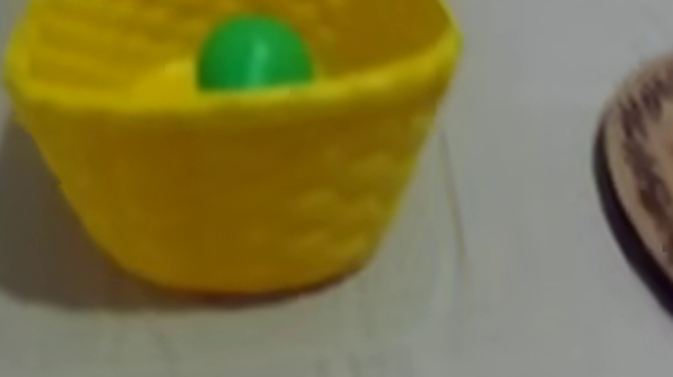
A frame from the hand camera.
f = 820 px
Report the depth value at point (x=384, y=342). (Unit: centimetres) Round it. 36
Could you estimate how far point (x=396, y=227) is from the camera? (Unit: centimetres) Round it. 42
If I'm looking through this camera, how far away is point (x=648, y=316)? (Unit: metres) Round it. 0.38
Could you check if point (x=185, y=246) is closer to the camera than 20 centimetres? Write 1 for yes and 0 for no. 0
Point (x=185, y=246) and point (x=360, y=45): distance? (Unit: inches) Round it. 7
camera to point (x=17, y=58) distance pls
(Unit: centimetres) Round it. 32
